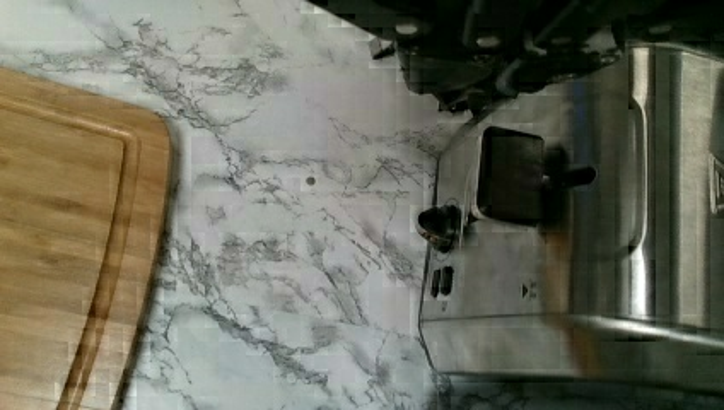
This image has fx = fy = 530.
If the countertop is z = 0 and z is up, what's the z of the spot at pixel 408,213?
0.0 cm

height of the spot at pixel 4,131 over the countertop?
1.9 cm

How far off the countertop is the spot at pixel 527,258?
14.1 cm

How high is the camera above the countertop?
33.8 cm

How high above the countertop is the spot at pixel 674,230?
18.3 cm

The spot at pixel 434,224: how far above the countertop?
5.6 cm

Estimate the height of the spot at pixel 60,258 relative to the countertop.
1.9 cm

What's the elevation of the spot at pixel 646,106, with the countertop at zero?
18.3 cm

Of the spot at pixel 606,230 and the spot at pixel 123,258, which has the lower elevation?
the spot at pixel 123,258

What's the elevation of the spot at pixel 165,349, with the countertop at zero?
0.0 cm

